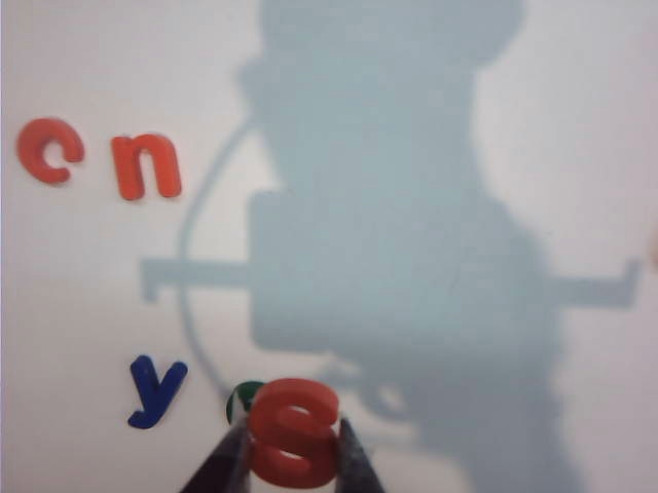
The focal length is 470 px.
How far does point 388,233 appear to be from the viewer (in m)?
0.174

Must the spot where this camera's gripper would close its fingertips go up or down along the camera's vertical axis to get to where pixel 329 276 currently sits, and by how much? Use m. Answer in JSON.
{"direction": "up", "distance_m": 0.025}

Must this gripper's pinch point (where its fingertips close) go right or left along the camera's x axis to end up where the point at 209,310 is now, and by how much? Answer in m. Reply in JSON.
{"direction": "left", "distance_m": 0.042}

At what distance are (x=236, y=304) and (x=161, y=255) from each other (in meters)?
0.035

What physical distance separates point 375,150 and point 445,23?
47 mm

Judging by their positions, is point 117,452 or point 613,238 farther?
point 117,452

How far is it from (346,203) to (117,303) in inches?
4.06

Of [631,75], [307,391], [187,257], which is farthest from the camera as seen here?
[187,257]

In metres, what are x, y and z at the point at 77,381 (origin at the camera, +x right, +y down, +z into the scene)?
(-0.112, 0.059, 0.204)

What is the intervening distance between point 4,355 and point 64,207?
76mm

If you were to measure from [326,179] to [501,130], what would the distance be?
6.3 centimetres

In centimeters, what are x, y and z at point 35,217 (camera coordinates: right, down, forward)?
(-11.9, -1.1, 18.6)

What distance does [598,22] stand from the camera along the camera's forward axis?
0.493 ft

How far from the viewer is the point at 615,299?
0.566 ft

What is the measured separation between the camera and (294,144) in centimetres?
16.9

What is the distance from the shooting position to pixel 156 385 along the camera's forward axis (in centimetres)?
19.9

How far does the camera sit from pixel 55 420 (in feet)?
0.690

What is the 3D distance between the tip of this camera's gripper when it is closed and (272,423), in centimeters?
0.4

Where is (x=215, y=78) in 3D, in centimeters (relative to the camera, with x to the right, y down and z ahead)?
(-4.2, -5.9, 16.6)

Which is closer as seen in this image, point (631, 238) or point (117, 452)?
point (631, 238)

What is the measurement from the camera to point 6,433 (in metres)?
0.215

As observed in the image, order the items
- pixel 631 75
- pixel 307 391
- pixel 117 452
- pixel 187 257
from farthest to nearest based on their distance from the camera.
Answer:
pixel 117 452 > pixel 187 257 > pixel 631 75 > pixel 307 391

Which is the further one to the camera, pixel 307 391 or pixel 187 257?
pixel 187 257

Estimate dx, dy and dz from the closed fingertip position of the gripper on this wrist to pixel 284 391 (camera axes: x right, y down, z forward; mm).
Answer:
(-1, -7, 0)

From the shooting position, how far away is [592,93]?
0.511 feet

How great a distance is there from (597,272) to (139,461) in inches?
8.16

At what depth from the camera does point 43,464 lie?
0.218 metres
